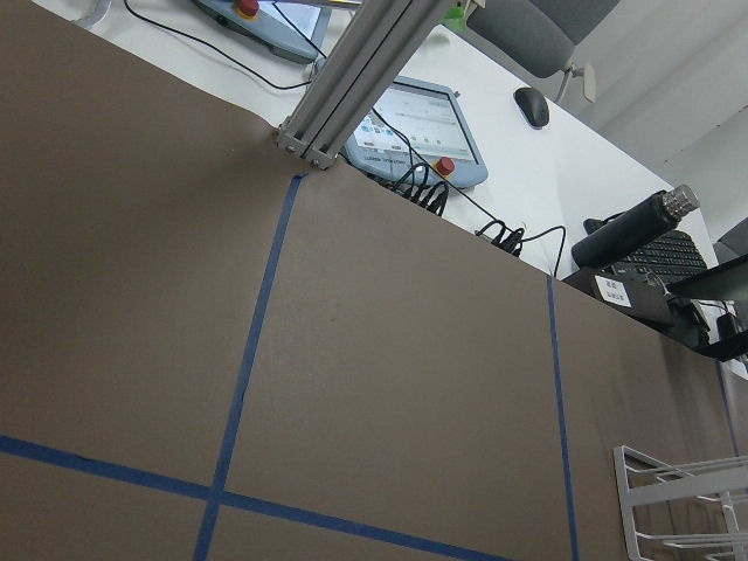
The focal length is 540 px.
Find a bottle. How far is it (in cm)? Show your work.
Position in the image: (660, 210)
Edges: (625, 212), (644, 244)
Span in pixels = sqrt((644 - 625)^2 + (244 - 212)^2) = 37 px
Actual span ≈ 6.6 cm
Depth = focal length * actual span / span in pixels = 540 * 6.6 / 37 = 96.3 cm
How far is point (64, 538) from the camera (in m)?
0.35
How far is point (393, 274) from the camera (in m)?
0.62
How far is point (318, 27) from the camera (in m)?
0.90
